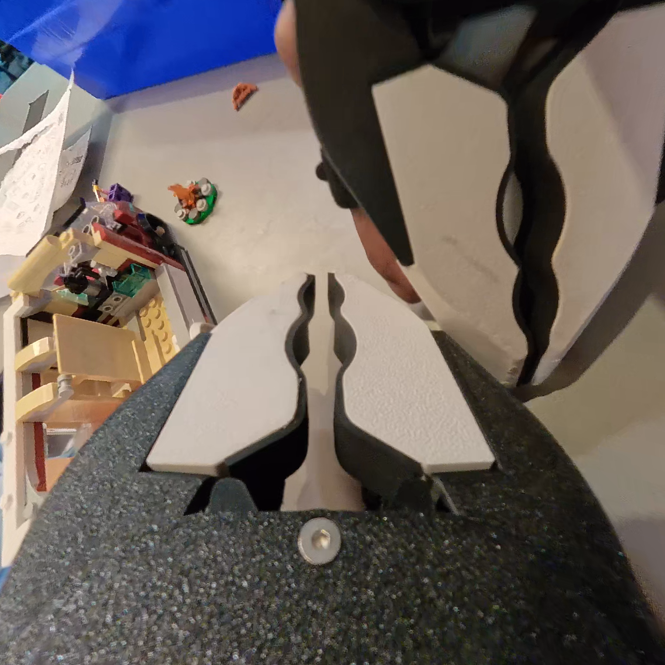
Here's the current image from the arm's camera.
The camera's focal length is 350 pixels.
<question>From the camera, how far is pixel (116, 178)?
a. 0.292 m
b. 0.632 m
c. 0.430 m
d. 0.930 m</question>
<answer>a</answer>
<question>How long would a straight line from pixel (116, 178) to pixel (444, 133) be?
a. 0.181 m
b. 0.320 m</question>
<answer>b</answer>
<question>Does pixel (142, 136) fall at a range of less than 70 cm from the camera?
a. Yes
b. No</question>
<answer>a</answer>
